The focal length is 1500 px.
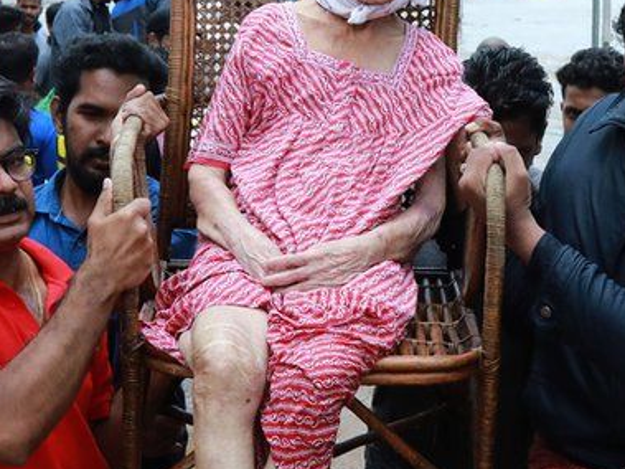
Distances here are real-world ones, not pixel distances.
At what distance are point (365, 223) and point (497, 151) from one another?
1.26 ft

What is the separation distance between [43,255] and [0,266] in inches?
7.5

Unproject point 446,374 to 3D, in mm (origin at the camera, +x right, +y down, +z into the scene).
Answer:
(244, 256, 2744)

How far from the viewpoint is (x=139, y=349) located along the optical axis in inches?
110

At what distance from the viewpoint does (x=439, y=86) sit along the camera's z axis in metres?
3.13

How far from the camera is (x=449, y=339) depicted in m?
2.92

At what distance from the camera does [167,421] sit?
2.98m

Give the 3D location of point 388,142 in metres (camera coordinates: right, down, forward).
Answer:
(0.15, -0.19, 3.06)

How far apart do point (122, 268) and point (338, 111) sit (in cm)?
73

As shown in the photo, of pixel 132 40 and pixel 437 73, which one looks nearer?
pixel 437 73

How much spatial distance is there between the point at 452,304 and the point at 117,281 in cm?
97

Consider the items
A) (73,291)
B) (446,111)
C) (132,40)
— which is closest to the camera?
(73,291)

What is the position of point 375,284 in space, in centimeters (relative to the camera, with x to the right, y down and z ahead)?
(12, 10, 285)

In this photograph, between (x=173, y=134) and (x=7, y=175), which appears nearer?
(x=7, y=175)

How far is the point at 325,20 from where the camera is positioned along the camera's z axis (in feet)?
10.3

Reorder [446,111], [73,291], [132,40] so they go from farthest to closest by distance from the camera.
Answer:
1. [132,40]
2. [446,111]
3. [73,291]

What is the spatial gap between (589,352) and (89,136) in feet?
5.43

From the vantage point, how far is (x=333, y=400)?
264 centimetres

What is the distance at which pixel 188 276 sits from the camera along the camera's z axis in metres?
2.93

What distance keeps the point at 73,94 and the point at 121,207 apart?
1.30 m

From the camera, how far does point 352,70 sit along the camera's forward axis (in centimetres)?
307

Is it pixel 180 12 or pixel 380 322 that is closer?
pixel 380 322

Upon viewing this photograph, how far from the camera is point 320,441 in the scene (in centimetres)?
264
